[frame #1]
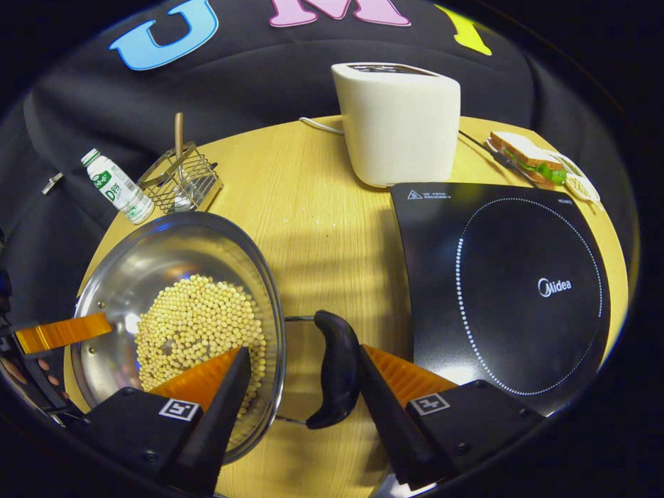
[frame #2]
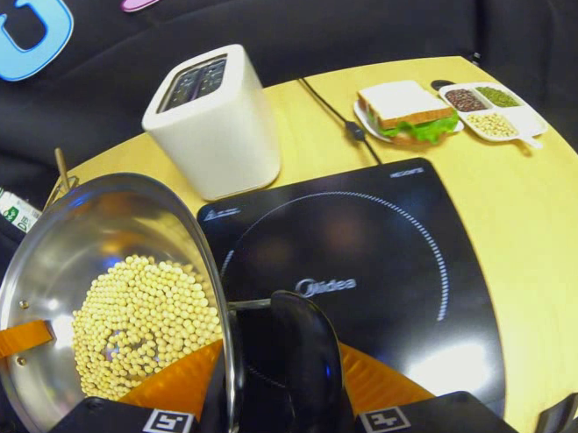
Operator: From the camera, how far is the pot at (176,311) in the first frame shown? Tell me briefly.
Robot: Close to 206 millimetres.
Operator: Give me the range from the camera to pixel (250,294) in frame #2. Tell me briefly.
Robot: About 245 millimetres.
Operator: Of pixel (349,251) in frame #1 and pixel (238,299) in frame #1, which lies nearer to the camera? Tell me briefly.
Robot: It's pixel (238,299) in frame #1.
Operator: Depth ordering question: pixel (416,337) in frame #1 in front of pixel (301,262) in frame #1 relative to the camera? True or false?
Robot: True
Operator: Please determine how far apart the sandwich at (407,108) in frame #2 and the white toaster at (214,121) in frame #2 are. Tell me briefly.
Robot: Roughly 248 millimetres in a straight line.
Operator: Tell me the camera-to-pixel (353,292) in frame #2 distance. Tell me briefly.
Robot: 219 millimetres, roughly.
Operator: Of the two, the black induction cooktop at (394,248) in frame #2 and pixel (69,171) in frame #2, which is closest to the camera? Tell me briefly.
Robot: The closer one is the black induction cooktop at (394,248) in frame #2.
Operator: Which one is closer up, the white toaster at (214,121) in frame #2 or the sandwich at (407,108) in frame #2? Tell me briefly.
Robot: The white toaster is the nearer one.
